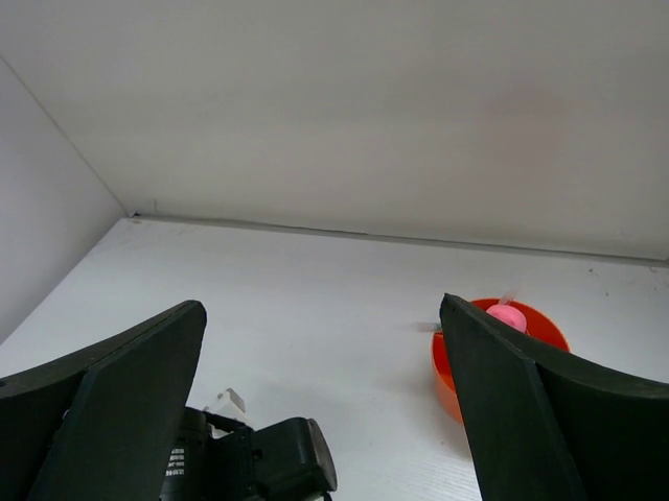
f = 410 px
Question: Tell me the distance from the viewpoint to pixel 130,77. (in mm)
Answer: 697 millimetres

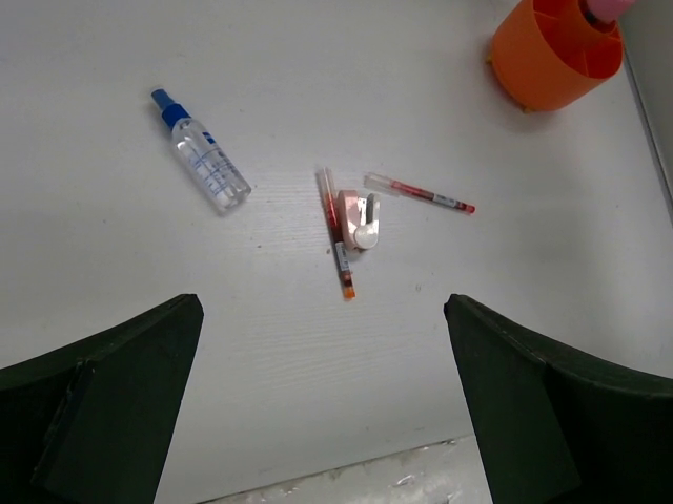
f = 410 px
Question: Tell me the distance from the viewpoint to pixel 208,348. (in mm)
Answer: 362 millimetres

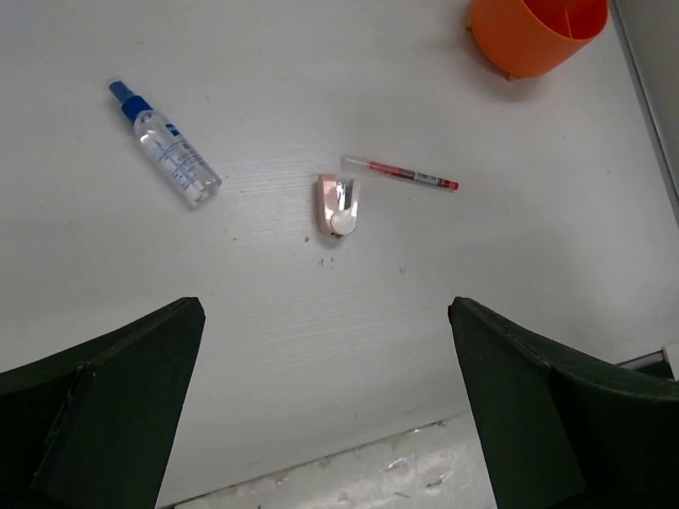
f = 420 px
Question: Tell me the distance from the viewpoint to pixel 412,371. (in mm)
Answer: 424 millimetres

